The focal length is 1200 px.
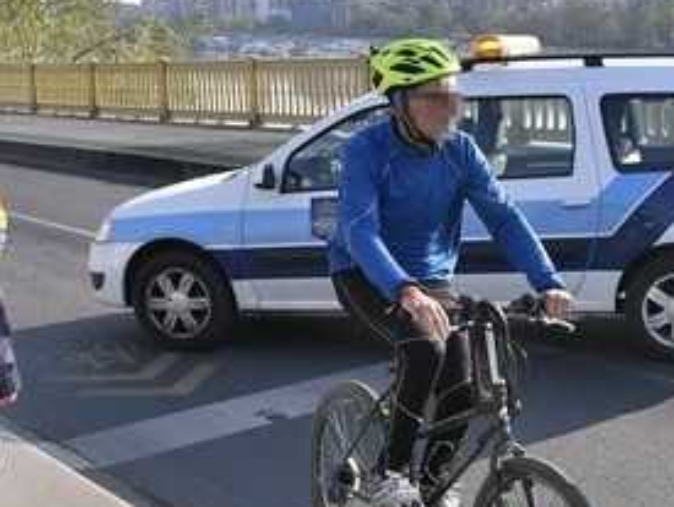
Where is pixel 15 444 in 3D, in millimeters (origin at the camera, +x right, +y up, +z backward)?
(-1449, -866, -5557)

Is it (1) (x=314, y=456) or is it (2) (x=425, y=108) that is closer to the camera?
(2) (x=425, y=108)

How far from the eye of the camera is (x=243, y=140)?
20517 mm

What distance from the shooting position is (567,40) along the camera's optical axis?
11930 mm

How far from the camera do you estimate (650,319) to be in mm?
7069

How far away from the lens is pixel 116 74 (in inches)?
1112

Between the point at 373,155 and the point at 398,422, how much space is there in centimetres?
88

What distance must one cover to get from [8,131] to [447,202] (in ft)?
76.3

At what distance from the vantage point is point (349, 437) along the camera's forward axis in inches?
174

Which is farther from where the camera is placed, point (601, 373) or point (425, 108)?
point (601, 373)

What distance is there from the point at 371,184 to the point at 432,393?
0.68 m

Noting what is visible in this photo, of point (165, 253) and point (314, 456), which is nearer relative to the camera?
point (314, 456)

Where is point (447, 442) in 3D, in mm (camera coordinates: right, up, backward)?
(363, -621, -3944)

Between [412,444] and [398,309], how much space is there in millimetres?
545

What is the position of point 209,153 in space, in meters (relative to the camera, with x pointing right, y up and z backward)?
(-1.93, 1.53, -18.50)

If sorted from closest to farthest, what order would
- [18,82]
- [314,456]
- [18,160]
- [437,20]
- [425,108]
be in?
[425,108] < [314,456] < [437,20] < [18,160] < [18,82]

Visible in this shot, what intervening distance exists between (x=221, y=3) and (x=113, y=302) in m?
63.4

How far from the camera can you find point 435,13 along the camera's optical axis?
16.5 m

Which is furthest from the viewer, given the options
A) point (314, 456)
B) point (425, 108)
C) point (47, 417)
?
point (47, 417)

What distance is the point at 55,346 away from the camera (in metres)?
8.20

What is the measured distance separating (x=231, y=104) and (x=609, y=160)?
668 inches

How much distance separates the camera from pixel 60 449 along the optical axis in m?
6.03

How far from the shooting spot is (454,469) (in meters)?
3.94
